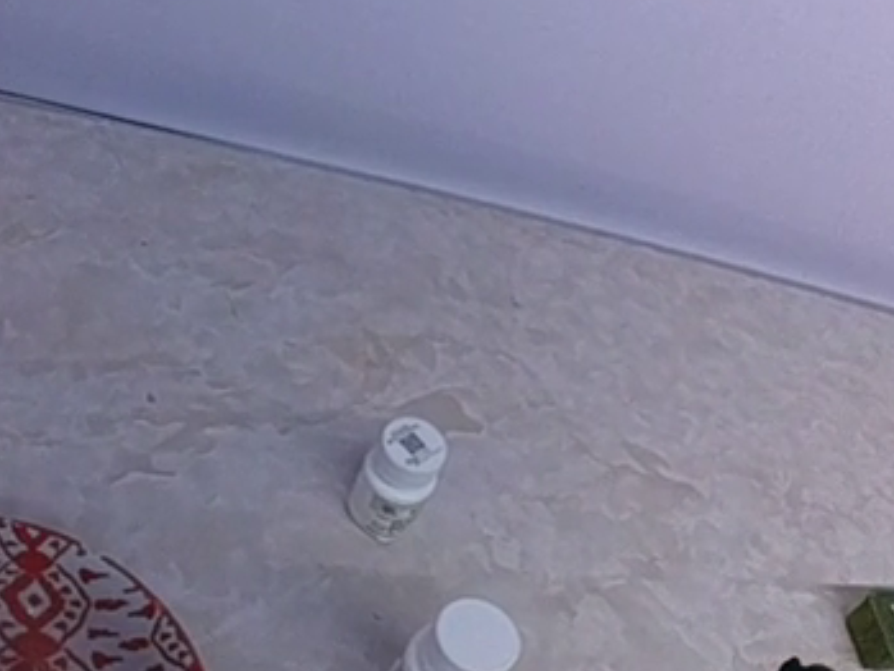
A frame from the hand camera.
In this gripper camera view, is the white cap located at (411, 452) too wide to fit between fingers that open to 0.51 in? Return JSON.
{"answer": true}
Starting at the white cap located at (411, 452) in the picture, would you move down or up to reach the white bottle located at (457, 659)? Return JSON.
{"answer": "down"}
